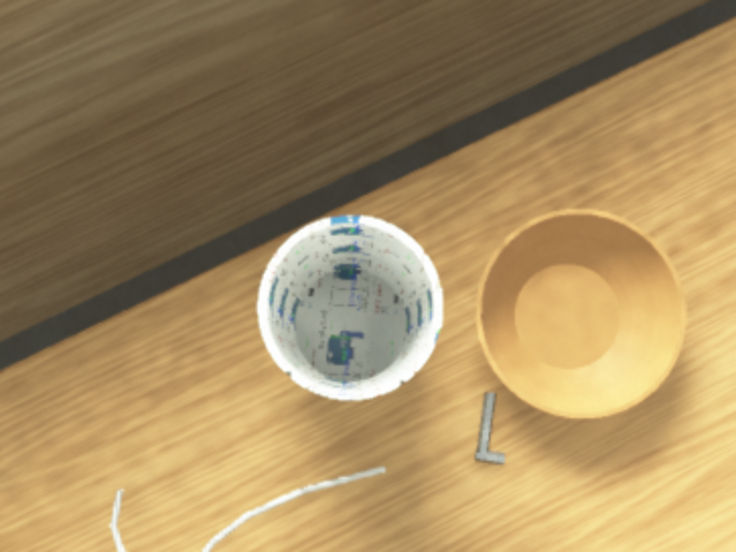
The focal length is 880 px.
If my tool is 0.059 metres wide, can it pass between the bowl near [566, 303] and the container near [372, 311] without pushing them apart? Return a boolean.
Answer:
False
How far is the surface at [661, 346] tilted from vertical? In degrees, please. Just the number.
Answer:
29
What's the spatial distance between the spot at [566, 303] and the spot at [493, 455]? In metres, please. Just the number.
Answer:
0.106
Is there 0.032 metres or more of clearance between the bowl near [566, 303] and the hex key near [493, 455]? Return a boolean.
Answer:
False
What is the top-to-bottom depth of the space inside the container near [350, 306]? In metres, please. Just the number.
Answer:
0.138
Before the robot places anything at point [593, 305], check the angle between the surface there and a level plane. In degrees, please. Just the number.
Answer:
0
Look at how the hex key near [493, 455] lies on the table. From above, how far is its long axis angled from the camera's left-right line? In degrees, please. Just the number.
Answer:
82
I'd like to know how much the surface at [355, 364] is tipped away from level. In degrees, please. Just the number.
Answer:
0
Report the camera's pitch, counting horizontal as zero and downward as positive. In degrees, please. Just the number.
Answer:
83
